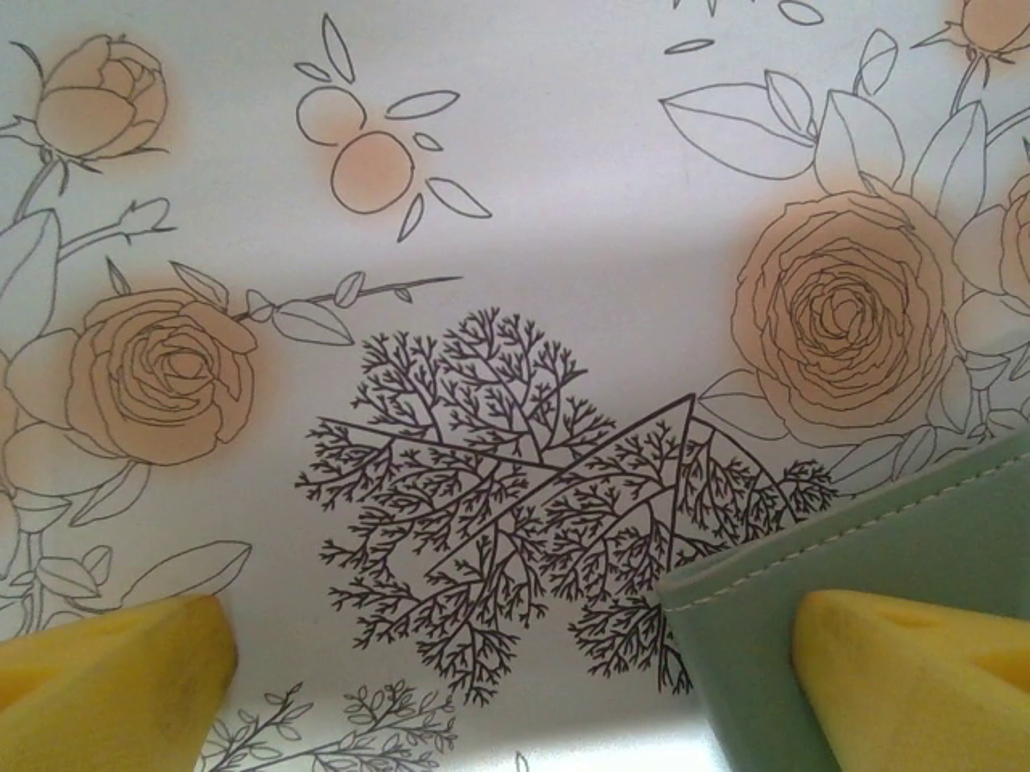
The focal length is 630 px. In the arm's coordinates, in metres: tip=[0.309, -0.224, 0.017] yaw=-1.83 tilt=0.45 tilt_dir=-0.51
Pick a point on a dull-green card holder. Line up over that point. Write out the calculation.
Dull-green card holder: at (942, 537)
Where the gripper would land: (529, 605)
Offset right in the image ≈ 0.059 m
Offset up in the image ≈ 0.012 m
Image right, in the arm's axes = (cos(yaw), sin(yaw)) = (cos(-1.83), sin(-1.83)) = (-0.256, -0.967)
Image up, in the arm's axes = (-sin(yaw), cos(yaw)) = (0.967, -0.256)
Move = offset right × image right + offset up × image up = 0.059 × (-0.256, -0.967) + 0.012 × (0.967, -0.256) = (-0.003, -0.060) m
New position = tip + move = (0.309, -0.224) + (-0.003, -0.060) = (0.306, -0.284) m
Length of the move = √((-0.003)² + (-0.060)²) = 0.060 m
Already lined up (within 0.02 m)? 0.060 ≥ 0.02, so no
